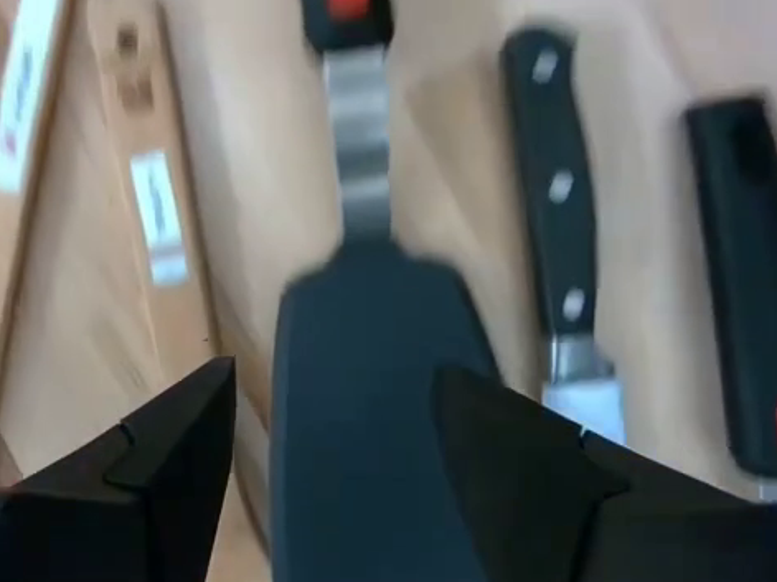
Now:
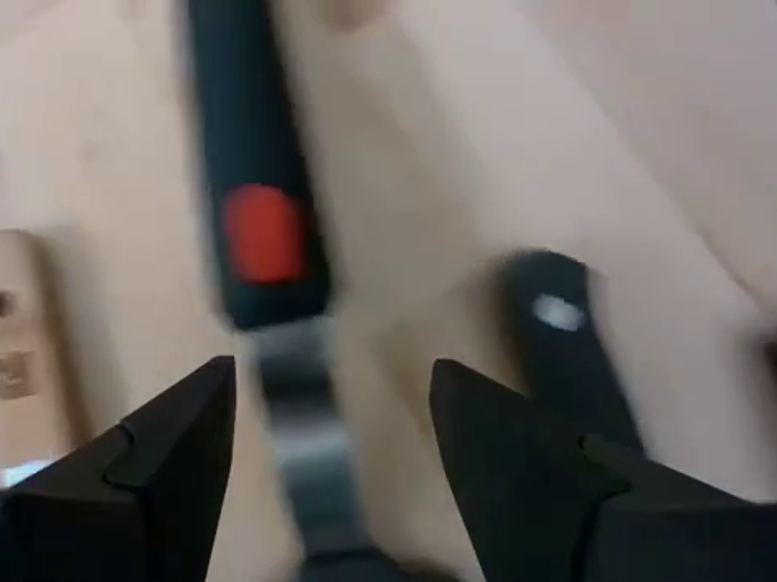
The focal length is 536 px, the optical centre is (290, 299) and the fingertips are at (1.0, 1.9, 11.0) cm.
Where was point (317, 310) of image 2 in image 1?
[379, 39]
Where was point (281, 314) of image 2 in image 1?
[349, 40]
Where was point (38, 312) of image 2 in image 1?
[157, 44]
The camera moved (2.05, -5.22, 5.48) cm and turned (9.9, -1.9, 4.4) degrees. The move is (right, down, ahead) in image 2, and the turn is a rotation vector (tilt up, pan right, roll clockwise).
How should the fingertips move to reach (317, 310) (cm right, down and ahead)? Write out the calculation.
In image 1: (379, 39)
Lens distortion: small
Without the rotation = (379, 39) rotated by (-9.9, 1.9, -4.4) degrees = (375, 138)
Parallax in y = 138 − 310 = -172 px
Pixels from centre = 138 − 299 = -161 px
Depth = (focal length × move down − pixels from centre × move ahead) / parallax = (536 × (-5.22) − (-161) × 5.48) / (-172) = (-2797.92 − (-882.28)) / (-172) = -1915.64 / (-172) = 11.1 cm
Right of the camera = (x − centre x) × depth / focal length = (317 − 290) × 11.1 / 536 = 0.6 cm
Down from the camera = (y − centre y) × depth / focal length = (310 − 299) × 11.1 / 536 = 0.2 cm
From the fingertips = (right, down, depth) − fingertips = (0.6, 0.2, 11.1) − (1.0, 1.9, 11.0) = (-0.4, -1.7, 0.1) cm
Would the fingertips close on that exact spot? maybe
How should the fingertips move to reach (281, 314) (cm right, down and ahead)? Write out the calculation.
In image 1: (349, 40)
Lens distortion: small
Without the rotation = (349, 40) rotated by (-9.9, 1.9, -4.4) degrees = (347, 142)
Parallax in y = 142 − 314 = -172 px
Pixels from centre = 142 − 299 = -157 px
Depth = (focal length × move down − pixels from centre × move ahead) / parallax = (536 × (-5.22) − (-157) × 5.48) / (-172) = (-2797.92 − (-860.36)) / (-172) = -1937.56 / (-172) = 11.3 cm
Right of the camera = (x − centre x) × depth / focal length = (281 − 290) × 11.3 / 536 = -0.2 cm
Down from the camera = (y − centre y) × depth / focal length = (314 − 299) × 11.3 / 536 = 0.3 cm
From the fingertips = (right, down, depth) − fingertips = (-0.2, 0.3, 11.3) − (1.0, 1.9, 11.0) = (-1.2, -1.6, 0.3) cm
Would the fingertips close on that exact spot? maybe
